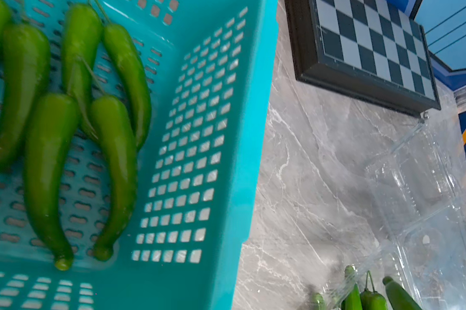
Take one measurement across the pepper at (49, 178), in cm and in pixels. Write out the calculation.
Physical size ≈ 8.6 cm
Edge pixels: (47, 246), (53, 93)
Size in the image = √((53 − 47)² + (246 − 93)²) = 153 px
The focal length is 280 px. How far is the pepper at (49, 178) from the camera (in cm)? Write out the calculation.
Distance = focal length × physical size / size in the image = 280 × 8.6 / 153 = 15.7 cm
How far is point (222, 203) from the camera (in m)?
0.144
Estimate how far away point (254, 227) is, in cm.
27.1
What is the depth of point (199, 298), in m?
0.132
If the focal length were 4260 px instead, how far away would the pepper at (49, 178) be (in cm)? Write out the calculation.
Distance = focal length × physical size / size in the image = 4260 × 8.6 / 153 = 239.5 cm
